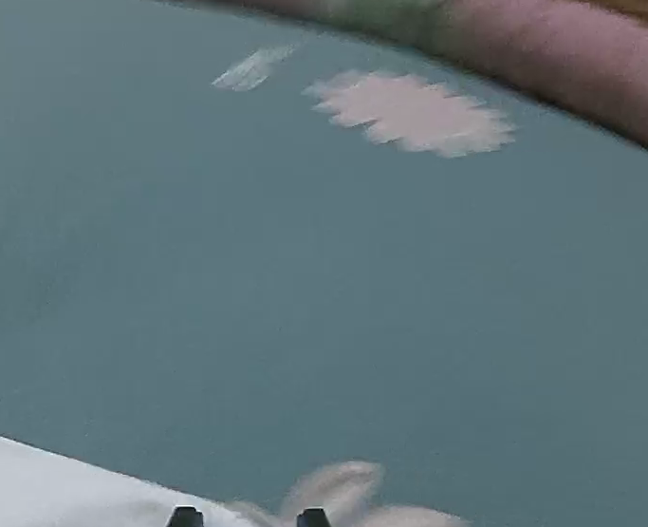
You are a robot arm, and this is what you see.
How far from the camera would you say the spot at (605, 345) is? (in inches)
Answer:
The camera is 11.3 in from the spot at (605, 345).
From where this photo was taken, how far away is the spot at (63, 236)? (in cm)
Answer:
The spot at (63, 236) sits about 29.9 cm away.
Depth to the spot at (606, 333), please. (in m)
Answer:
0.294 m, roughly.
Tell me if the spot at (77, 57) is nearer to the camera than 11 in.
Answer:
no
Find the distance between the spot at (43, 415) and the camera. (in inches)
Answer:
That's 8.3 in.
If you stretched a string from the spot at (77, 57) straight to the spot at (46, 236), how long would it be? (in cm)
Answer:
My estimate is 26.5 cm.
